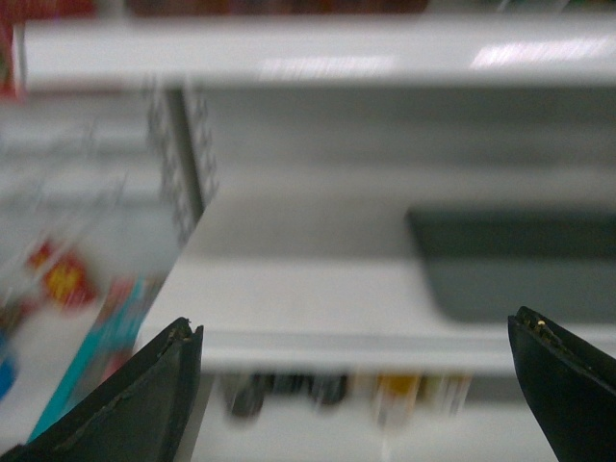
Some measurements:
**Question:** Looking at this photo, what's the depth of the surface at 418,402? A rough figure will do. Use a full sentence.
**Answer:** The image puts the surface at 418,402 at a depth of 26 in.

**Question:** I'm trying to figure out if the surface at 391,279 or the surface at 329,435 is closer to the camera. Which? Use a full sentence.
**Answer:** When the surface at 391,279 and the surface at 329,435 are compared by distance to the camera, the closer is the surface at 391,279.

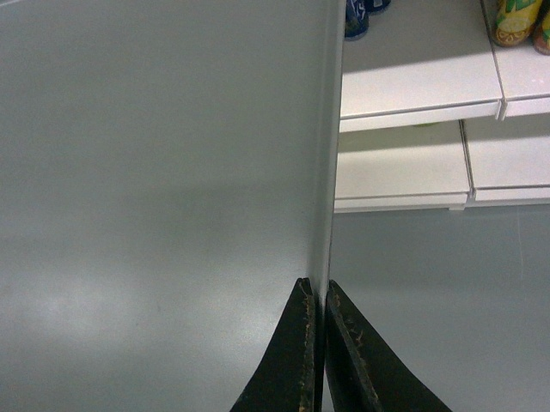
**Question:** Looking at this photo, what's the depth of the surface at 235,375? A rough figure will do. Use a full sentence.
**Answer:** The image puts the surface at 235,375 at a depth of 4 in.

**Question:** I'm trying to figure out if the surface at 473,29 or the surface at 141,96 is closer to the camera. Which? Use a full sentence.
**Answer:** When the surface at 473,29 and the surface at 141,96 are compared by distance to the camera, the closer is the surface at 141,96.

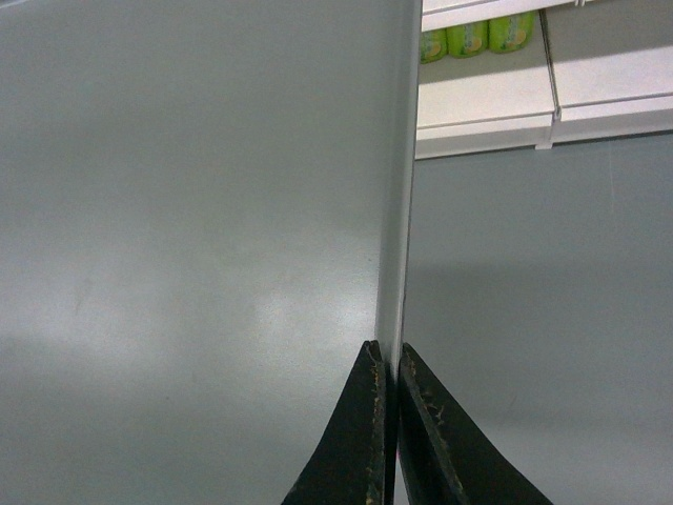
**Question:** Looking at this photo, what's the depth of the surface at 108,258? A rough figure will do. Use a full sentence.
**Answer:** The image puts the surface at 108,258 at a depth of 6 in.

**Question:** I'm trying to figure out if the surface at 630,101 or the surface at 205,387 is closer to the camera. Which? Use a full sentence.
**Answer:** When the surface at 630,101 and the surface at 205,387 are compared by distance to the camera, the closer is the surface at 205,387.

